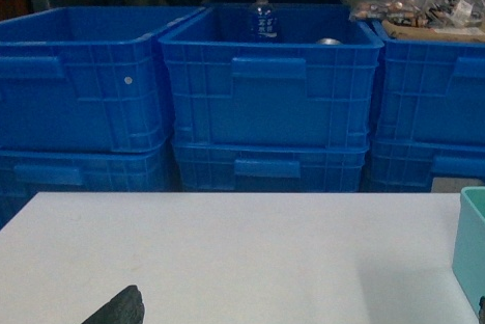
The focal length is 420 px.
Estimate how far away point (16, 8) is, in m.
0.900
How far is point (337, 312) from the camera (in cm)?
42.8
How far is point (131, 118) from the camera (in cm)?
59.7
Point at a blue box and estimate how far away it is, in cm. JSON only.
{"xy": [293, 92], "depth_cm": 61.0}
